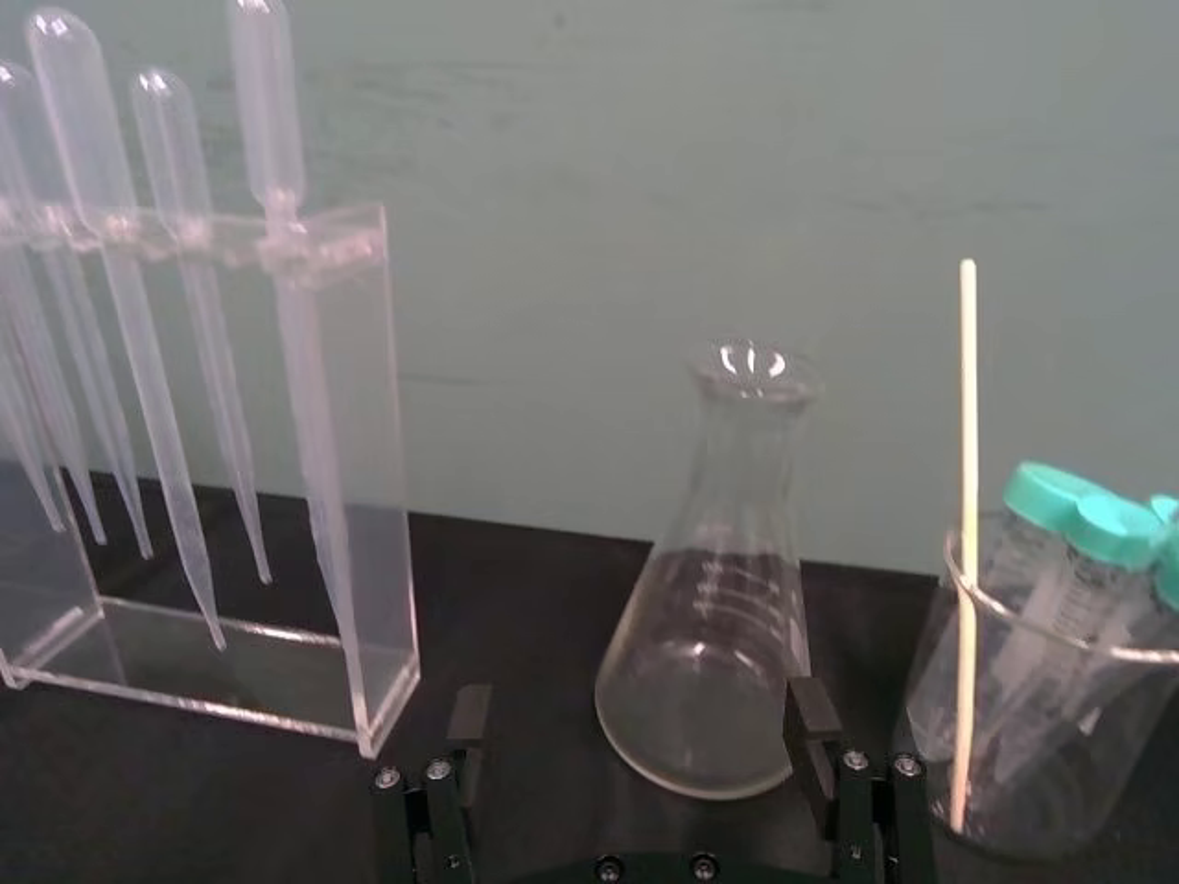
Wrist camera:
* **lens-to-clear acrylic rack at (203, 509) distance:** 402 millimeters.
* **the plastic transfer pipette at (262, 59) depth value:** 180 millimeters.
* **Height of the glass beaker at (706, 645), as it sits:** 147 millimeters.
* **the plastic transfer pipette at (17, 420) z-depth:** 254 millimeters.
